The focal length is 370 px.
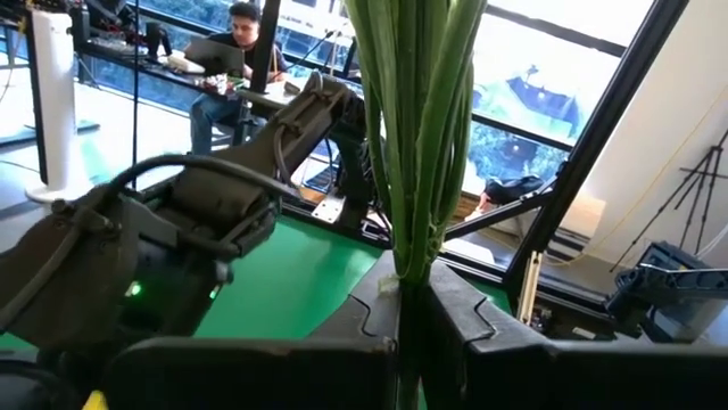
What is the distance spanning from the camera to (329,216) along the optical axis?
2.635 ft

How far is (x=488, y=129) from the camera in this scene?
353.1 centimetres

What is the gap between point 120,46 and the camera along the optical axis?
2.044m

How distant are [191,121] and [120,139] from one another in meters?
0.633

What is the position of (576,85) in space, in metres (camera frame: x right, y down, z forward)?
(1.919, -1.127, 3.361)

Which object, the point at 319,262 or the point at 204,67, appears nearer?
the point at 319,262

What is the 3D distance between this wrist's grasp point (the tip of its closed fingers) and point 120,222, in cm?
17.2

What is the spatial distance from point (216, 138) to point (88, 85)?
1.722m

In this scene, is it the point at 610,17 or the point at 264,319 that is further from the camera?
the point at 610,17

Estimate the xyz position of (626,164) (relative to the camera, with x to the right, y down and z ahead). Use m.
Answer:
(2.186, -0.372, 3.084)

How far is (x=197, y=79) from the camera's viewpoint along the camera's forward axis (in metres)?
2.013

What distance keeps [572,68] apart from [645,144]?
90.5 centimetres

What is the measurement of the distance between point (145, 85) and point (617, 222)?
435.8 cm

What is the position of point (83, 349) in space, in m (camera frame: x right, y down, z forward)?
(-0.140, 0.069, 0.180)

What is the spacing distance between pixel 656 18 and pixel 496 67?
3087 millimetres

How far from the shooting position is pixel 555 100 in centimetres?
341.9

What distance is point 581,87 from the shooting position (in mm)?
3360

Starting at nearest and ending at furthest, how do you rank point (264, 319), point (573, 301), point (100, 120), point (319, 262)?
point (264, 319), point (319, 262), point (573, 301), point (100, 120)

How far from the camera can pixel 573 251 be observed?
3.148 metres

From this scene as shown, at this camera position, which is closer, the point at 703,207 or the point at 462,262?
the point at 462,262

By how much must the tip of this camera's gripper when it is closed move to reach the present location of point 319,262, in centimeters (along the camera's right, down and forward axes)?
(-9.9, 8.0, 56.9)

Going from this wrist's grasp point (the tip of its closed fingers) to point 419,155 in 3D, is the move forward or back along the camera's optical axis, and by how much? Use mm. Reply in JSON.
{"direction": "back", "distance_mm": 26}

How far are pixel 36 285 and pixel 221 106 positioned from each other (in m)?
2.552

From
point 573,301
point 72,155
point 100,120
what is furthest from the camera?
point 100,120

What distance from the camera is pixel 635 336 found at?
754mm

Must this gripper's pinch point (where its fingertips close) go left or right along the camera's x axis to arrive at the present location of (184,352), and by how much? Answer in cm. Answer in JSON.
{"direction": "left", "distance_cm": 2.8}

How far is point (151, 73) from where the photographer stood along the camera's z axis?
191.0 centimetres
